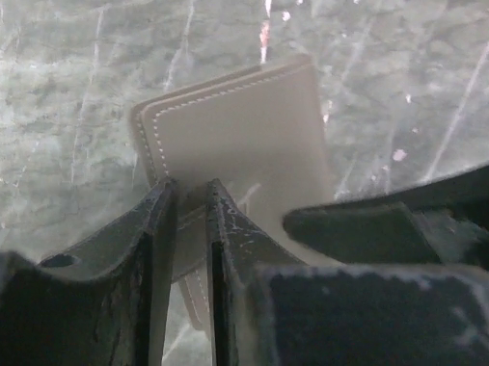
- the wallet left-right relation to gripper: Right.
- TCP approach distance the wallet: 3.1 cm.
